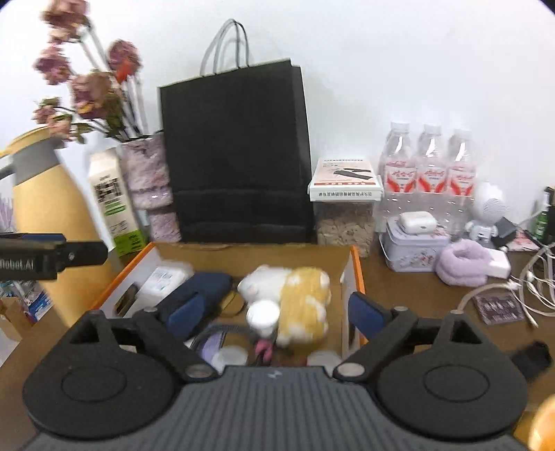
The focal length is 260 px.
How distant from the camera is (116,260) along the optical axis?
0.495 m

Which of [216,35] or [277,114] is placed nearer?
[277,114]

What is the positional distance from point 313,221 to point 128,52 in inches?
16.18

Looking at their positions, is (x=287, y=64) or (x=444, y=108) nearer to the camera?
(x=287, y=64)

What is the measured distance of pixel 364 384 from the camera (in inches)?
2.02

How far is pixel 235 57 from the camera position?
39.9 centimetres

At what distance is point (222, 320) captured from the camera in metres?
0.331

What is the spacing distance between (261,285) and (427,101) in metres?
0.411

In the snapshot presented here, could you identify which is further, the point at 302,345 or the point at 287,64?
the point at 287,64

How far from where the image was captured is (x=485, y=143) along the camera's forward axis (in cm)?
35.1

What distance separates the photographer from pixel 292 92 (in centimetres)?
31.8

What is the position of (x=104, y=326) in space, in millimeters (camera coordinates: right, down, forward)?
(-56, 31, 67)

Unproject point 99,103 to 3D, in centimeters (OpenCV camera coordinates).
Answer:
(-29.8, -21.5, 32.4)

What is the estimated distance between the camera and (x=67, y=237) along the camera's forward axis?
0.270 m

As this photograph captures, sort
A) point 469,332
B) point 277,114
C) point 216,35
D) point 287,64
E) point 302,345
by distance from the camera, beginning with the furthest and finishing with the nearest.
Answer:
point 216,35 > point 277,114 > point 287,64 > point 302,345 > point 469,332

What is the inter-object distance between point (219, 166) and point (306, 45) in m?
0.263

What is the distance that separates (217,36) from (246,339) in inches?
20.18

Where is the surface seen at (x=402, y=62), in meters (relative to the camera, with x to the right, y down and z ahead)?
(0.214, -0.286, 0.336)

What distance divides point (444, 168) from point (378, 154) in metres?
0.127

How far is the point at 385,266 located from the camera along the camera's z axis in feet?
1.317

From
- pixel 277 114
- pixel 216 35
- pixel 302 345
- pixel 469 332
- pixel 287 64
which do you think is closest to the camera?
pixel 469 332

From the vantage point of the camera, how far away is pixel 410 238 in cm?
35.7

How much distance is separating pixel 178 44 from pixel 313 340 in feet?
1.864
